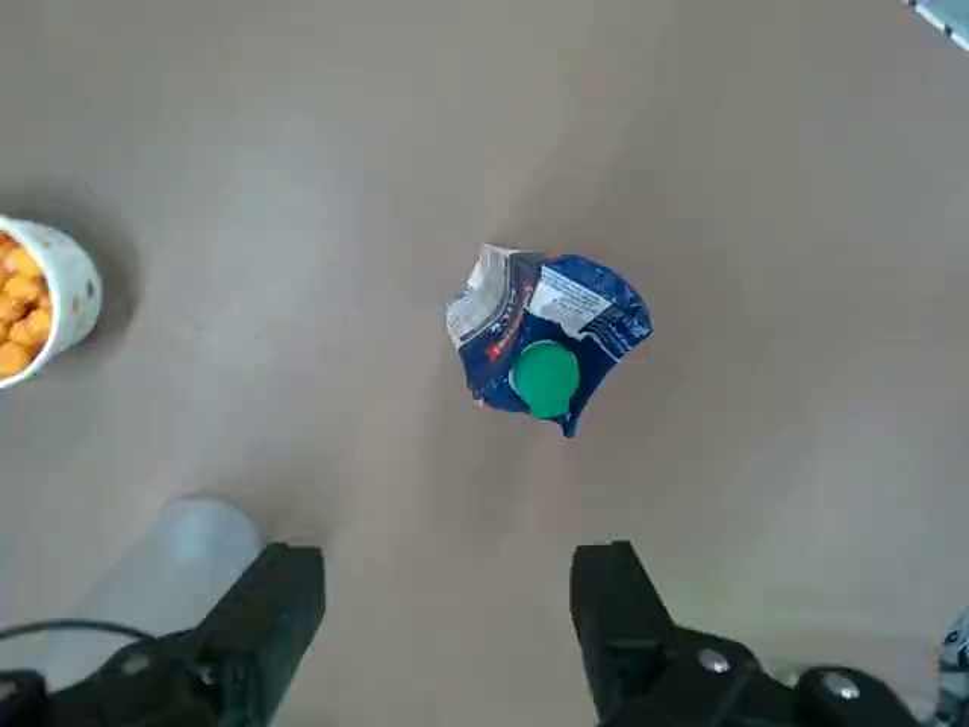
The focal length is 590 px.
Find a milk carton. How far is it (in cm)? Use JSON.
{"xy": [545, 346], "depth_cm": 28.4}
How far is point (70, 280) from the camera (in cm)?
36.8
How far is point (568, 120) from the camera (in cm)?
43.7
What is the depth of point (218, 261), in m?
0.427
